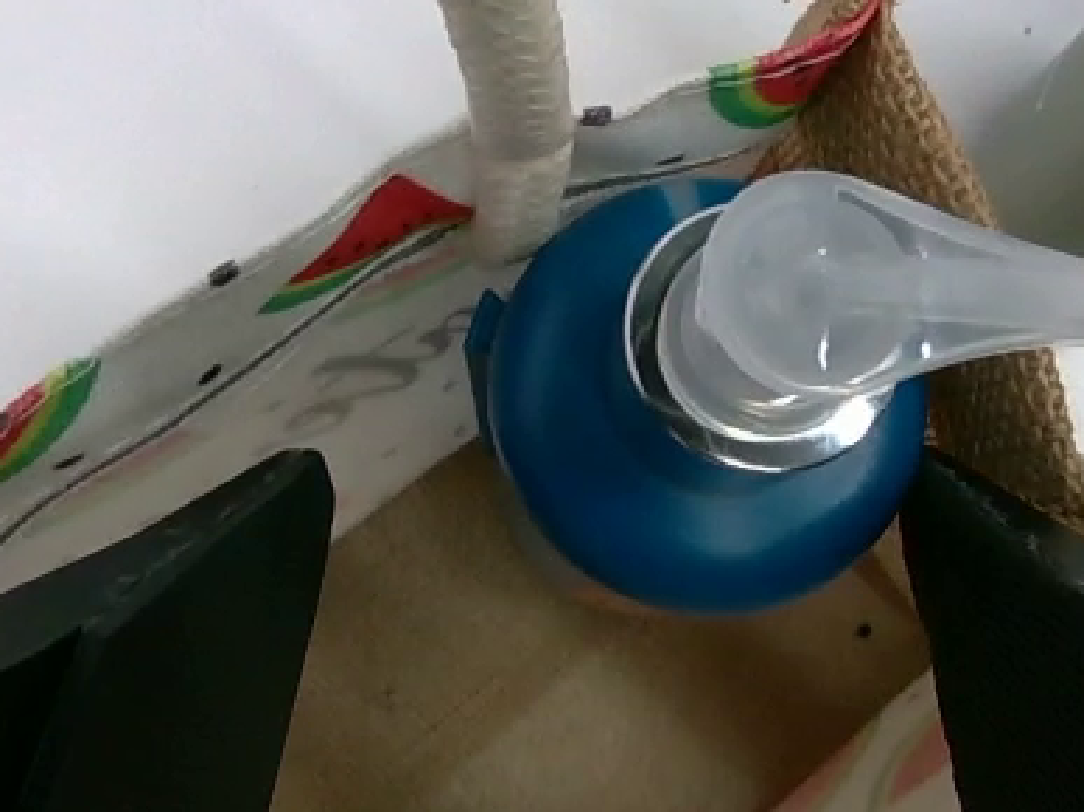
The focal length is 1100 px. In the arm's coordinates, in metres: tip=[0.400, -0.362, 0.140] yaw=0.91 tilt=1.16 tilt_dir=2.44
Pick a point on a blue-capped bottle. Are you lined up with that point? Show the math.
Blue-capped bottle: pixel (698, 385)
Where the gripper would land, going straight down: (603, 478)
Error right in the picture: about 0.004 m
Error up in the picture: about -0.001 m
Picture right, in the arm's axes = (cos(yaw), sin(yaw)) = (cos(0.91), sin(0.91)) = (0.614, 0.790)
Picture up, in the arm's axes = (-sin(yaw), cos(yaw)) = (-0.790, 0.614)
Move = error right * picture right + error up * picture up = 0.004 * (0.614, 0.790) + (-0.001) * (-0.790, 0.614) = (0.003, 0.003) m
Target = tip + move = (0.400, -0.362) + (0.003, 0.003) = (0.403, -0.359) m
Distance to move = sqrt(0.003^2 + 0.003^2) = 0.004 m
Lined up (within 0.02 m)? 0.004 < 0.02, so yes
